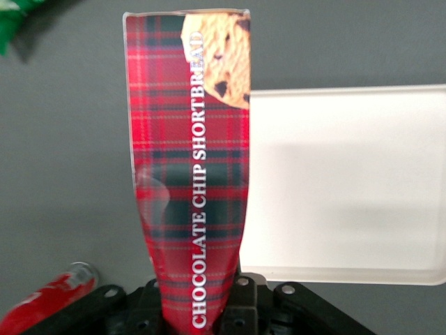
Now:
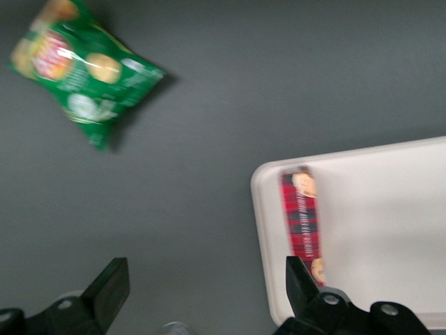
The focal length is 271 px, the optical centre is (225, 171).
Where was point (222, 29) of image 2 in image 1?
out of view
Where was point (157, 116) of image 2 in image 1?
[77, 25]
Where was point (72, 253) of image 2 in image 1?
out of view
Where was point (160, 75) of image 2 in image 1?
out of view
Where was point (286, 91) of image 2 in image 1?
hidden
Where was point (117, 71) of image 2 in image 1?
out of view
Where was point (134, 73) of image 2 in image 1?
out of view
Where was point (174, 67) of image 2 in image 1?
out of view
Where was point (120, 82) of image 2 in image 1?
out of view
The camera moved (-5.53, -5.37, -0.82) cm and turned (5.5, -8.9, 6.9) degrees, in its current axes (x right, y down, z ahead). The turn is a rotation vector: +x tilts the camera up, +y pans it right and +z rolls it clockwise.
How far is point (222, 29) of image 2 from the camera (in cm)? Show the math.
In image 1: out of view, so can't triangulate
Estimated depth ≈ 38.6 cm
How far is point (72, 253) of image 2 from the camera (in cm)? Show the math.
In image 1: out of view, so can't triangulate
Estimated depth ≈ 47.2 cm
